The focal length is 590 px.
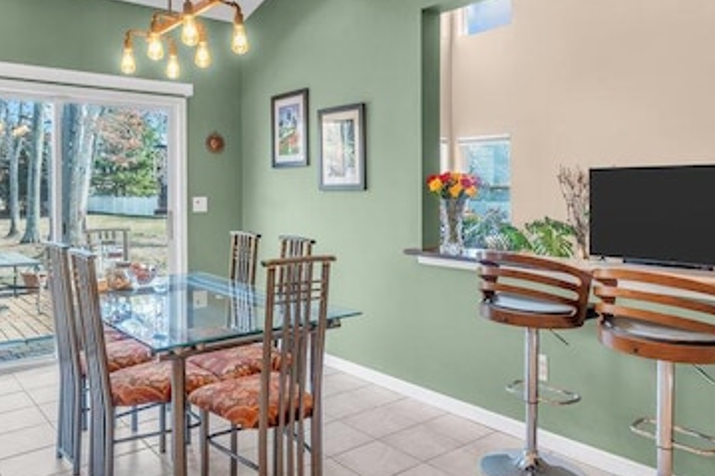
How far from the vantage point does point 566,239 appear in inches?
139

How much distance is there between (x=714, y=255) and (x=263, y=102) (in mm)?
3489

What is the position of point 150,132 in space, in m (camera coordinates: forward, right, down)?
(4.82, -1.73, -0.88)

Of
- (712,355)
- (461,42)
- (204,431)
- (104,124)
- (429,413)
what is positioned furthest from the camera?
(461,42)

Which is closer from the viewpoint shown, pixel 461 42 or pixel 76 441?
pixel 76 441

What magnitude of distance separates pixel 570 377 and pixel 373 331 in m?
1.44

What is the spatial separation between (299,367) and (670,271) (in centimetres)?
183

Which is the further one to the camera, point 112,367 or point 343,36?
point 343,36

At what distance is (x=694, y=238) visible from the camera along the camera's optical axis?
2918mm

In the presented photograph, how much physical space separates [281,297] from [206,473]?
2.99 ft

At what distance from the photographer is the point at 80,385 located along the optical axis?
2.76 metres

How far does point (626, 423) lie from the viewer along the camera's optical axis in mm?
2948

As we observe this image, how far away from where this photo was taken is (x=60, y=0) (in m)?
4.19

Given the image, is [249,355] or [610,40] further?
[610,40]

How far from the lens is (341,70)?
4247mm

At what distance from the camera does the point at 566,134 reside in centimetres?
567

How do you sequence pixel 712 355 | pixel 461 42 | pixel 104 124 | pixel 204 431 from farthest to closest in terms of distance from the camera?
pixel 461 42 > pixel 104 124 > pixel 204 431 > pixel 712 355

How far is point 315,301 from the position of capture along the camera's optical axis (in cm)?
235

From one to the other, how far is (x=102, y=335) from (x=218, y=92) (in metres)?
3.19

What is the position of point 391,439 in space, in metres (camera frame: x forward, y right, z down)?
(3.33, 0.17, 1.08)

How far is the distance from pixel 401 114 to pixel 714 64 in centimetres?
272

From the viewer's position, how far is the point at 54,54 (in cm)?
420

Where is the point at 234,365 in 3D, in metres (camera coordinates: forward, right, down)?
(2.81, -0.59, 0.59)
